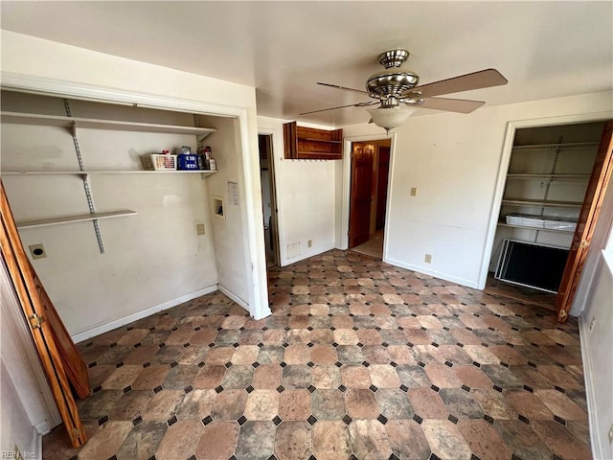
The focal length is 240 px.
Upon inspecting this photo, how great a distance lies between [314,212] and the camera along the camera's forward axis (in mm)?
4254

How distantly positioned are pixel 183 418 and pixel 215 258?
5.77 ft

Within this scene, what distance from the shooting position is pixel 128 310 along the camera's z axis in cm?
251

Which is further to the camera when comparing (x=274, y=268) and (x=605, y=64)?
(x=274, y=268)

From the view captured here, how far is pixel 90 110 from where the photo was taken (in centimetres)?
205

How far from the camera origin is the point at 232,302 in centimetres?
289

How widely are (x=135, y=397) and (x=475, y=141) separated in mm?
4051

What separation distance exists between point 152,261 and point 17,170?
1.21 metres

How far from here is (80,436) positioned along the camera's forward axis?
1.41 metres

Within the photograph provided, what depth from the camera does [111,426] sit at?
1519 mm

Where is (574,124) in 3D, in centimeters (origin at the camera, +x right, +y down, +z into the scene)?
(286, -113, 260)

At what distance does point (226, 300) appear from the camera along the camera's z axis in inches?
115

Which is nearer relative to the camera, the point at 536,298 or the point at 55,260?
the point at 55,260

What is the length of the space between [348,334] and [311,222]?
2248 mm

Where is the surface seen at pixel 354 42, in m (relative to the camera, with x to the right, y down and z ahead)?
(0.25, -0.98, 1.28)

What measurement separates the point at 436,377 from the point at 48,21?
9.95 feet

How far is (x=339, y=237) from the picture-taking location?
4672 mm

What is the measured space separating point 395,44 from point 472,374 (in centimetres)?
231

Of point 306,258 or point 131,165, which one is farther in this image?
point 306,258

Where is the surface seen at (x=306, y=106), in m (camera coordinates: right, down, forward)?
(-0.01, -1.35, 2.67)

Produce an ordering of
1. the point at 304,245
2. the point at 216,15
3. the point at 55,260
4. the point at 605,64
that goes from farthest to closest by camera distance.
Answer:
the point at 304,245, the point at 55,260, the point at 605,64, the point at 216,15

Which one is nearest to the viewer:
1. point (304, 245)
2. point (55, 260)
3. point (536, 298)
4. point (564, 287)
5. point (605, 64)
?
point (605, 64)

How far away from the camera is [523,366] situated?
1.92 meters
